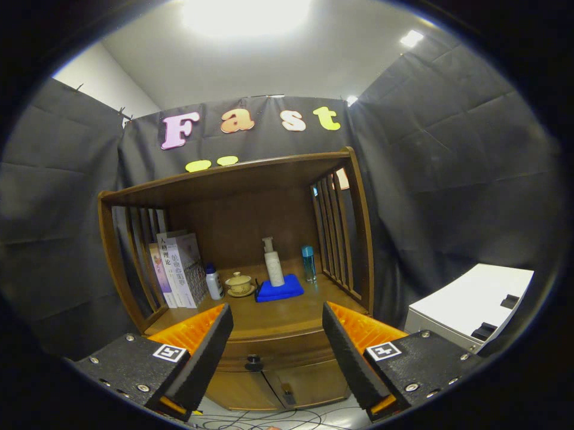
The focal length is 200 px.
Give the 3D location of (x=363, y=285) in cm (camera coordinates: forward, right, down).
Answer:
(36.2, 16.1, 16.5)

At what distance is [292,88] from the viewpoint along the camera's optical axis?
1.945 metres

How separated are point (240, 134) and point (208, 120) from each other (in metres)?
0.262

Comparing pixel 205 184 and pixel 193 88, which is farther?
pixel 193 88

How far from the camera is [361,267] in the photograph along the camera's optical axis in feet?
1.185

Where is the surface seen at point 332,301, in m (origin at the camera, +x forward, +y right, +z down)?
(0.448, 0.121, 0.254)

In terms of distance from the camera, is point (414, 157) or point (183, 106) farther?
point (183, 106)

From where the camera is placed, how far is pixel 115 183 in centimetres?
81.1

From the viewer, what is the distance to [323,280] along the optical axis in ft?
2.006

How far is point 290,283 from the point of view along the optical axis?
1.908 ft

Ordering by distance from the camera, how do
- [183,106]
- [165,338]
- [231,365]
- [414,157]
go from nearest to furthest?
[165,338] → [231,365] → [414,157] → [183,106]

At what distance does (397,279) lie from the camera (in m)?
1.077

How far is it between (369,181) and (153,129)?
5.065 ft

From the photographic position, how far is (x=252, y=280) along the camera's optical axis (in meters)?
0.654

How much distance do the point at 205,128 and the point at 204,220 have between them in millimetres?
822

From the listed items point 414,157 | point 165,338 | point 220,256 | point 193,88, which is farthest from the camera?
point 193,88

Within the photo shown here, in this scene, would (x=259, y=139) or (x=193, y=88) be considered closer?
(x=259, y=139)

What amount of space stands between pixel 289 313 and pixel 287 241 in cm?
31.5

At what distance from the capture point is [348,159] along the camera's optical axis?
0.354 metres

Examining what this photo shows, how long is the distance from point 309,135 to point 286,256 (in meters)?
0.969

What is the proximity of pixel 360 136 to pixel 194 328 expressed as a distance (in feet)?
5.015

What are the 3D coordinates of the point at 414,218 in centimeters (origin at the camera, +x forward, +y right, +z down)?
(96.3, 74.3, 1.7)

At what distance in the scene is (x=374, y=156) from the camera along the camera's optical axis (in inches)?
46.88
